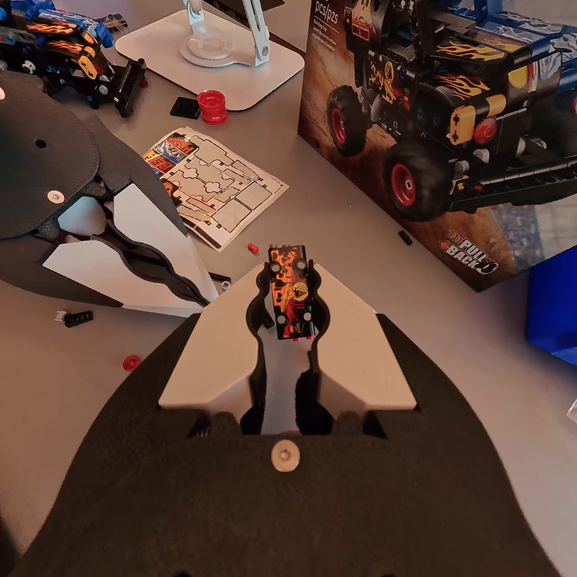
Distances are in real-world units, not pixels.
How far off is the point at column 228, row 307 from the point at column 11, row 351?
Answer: Approx. 19.5 cm.
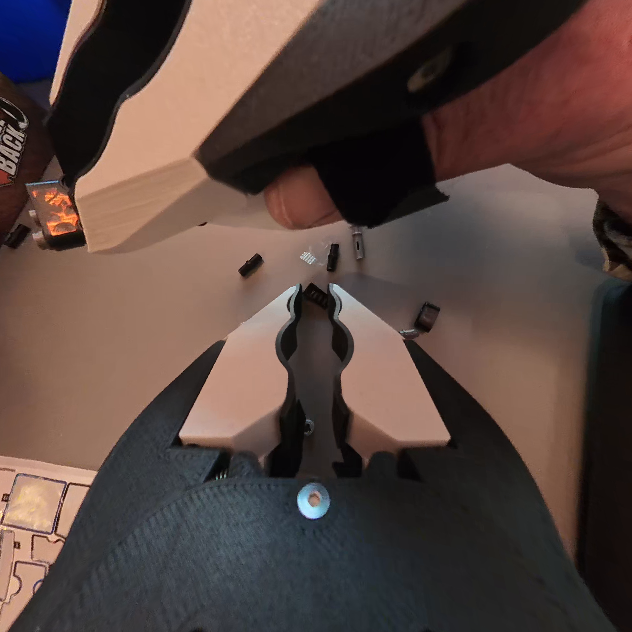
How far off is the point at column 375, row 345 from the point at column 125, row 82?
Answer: Approx. 10.3 cm.
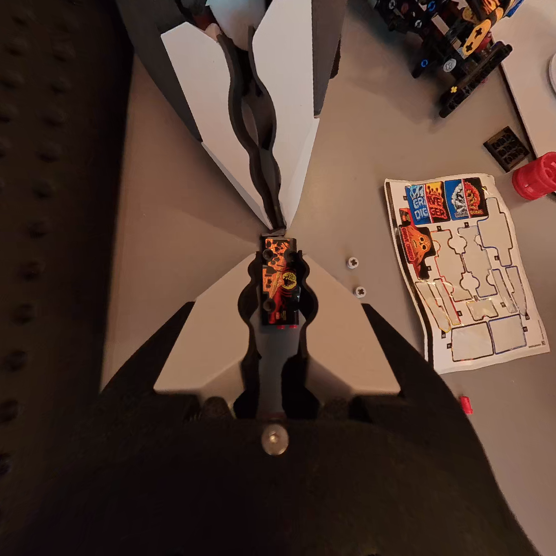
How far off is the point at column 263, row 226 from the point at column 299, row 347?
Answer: Approx. 10.3 cm.
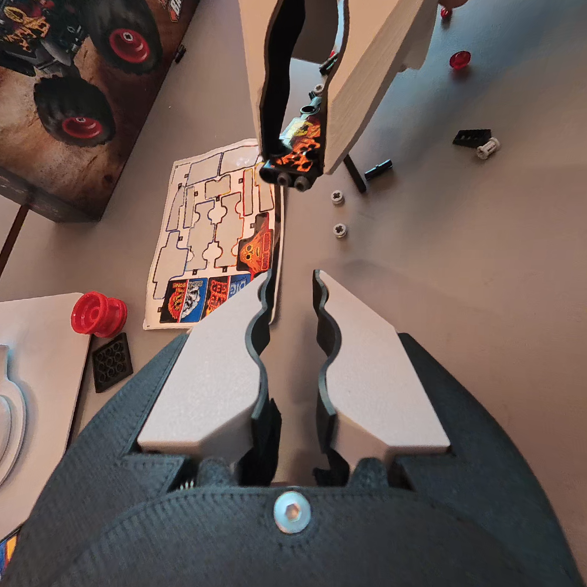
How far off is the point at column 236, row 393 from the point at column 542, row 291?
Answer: Approx. 14.0 cm.
